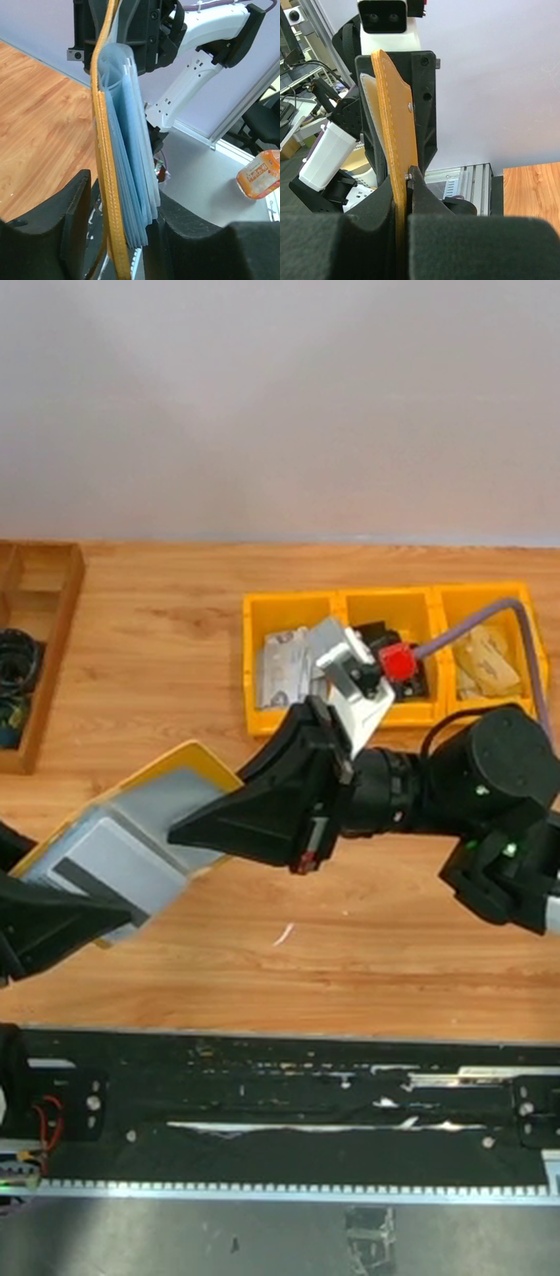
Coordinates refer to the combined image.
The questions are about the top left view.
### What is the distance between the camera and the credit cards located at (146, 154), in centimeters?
Around 9.0cm.

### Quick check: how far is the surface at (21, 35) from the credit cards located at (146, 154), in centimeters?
~100.6cm

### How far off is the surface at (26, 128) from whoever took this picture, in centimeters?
About 62.6cm from the camera.

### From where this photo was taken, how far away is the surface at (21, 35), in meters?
About 0.902m.

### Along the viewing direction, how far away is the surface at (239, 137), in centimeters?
It's about 260.4cm away.

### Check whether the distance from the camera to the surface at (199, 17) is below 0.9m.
yes

